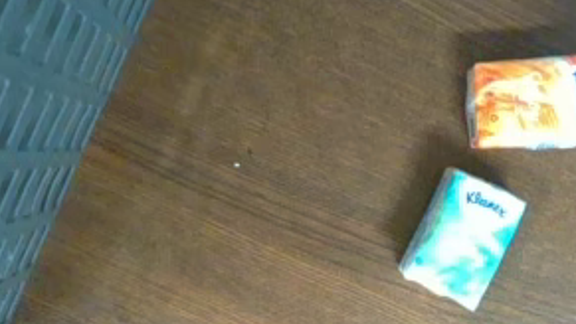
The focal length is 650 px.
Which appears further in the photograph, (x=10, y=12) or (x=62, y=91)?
(x=62, y=91)

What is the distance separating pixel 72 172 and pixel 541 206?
302 millimetres

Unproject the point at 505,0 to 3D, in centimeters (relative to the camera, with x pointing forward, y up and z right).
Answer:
(41.7, 10.5, 14.2)

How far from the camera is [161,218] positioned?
1.384 ft

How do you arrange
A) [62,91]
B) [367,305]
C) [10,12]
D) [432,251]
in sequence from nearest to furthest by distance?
[10,12]
[62,91]
[432,251]
[367,305]

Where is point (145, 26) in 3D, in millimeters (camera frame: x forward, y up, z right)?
(426, 86, -90)

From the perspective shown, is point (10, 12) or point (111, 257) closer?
point (10, 12)

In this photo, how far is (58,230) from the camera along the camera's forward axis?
42.4 centimetres

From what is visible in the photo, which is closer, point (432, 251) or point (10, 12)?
point (10, 12)

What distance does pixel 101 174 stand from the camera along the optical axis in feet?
1.393

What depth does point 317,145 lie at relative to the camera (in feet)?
1.374

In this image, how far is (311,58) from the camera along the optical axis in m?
0.421

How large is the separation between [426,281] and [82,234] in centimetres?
22.2

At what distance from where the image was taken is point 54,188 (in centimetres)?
38.9

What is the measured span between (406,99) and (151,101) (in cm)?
16.5

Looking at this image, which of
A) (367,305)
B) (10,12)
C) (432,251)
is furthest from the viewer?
(367,305)

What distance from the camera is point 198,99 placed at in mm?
424

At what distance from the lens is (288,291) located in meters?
0.416

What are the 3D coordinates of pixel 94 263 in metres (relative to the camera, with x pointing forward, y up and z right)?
(0.423, -0.067, -0.125)

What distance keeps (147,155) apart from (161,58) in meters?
0.063

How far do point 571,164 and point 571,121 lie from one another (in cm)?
4.1

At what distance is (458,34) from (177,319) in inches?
10.25

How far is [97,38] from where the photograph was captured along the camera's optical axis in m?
0.340
